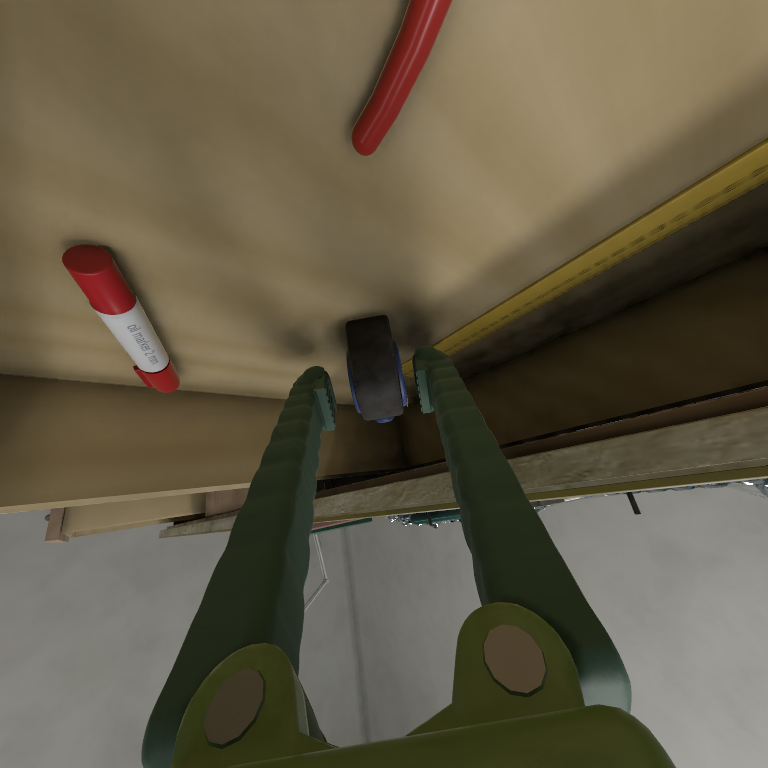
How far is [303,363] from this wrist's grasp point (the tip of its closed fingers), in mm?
78

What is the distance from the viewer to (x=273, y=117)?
10.0cm

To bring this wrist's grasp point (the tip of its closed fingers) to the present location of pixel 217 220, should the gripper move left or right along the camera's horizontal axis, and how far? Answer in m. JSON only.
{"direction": "left", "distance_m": 0.064}

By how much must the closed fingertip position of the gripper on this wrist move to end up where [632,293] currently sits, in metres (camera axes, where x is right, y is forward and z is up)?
(0.215, 0.016, 0.075)

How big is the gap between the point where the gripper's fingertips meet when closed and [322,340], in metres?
0.054

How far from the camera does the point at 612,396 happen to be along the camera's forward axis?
10.74 inches

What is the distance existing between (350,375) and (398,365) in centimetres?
3.4

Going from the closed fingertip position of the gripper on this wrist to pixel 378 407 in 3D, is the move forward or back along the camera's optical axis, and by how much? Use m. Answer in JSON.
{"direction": "back", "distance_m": 0.019}

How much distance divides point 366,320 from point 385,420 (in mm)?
80

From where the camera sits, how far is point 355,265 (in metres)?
0.169

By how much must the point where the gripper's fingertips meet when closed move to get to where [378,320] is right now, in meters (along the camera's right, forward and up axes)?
(0.004, -0.021, 0.044)

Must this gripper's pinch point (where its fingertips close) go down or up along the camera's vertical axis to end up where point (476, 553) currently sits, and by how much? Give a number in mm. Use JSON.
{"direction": "down", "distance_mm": 43}

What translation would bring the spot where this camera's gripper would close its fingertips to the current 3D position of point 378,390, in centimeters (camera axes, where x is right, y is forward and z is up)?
(0.4, -2.9, -0.5)

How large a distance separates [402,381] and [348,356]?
4.3 cm

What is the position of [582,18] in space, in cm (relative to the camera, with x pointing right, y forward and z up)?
(5.9, 8.9, 10.9)

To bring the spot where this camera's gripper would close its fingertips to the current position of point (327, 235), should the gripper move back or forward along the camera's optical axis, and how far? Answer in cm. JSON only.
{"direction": "back", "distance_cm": 8.7}

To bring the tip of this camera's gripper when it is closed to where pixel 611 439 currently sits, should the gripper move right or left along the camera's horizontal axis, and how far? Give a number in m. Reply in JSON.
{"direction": "right", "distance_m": 0.119}

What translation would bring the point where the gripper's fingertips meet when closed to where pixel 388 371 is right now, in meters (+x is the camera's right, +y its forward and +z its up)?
(0.011, -0.031, 0.008)

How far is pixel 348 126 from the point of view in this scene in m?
0.105

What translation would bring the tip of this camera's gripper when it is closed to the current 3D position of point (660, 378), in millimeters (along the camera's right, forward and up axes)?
(239, 17, 4)
